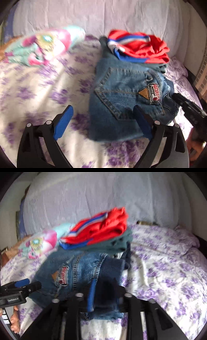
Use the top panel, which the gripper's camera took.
Of the two, pixel x=63, y=65 and pixel x=67, y=84, the farther is pixel x=63, y=65.
The image puts pixel x=111, y=46 at a depth of 19.9 centimeters.
The camera depth at pixel x=75, y=132 is 11.0 centimeters.
Between the folded blue jeans @ x=124, y=93 and the rolled flowered blanket @ x=42, y=46, the nearer to the camera turns out to be the folded blue jeans.
